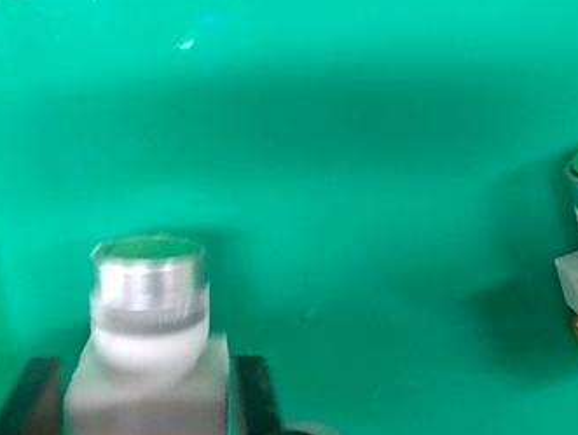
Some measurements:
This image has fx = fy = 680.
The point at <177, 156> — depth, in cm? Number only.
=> 17.6
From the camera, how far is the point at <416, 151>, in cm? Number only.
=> 18.1
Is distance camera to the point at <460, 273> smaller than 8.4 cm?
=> No.
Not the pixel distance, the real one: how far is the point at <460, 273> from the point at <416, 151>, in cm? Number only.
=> 3.7
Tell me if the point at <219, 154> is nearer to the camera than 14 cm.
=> No.
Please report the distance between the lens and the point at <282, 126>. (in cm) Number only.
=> 17.6
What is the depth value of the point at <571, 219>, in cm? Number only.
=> 19.1
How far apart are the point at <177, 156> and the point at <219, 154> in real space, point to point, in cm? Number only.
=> 1.1
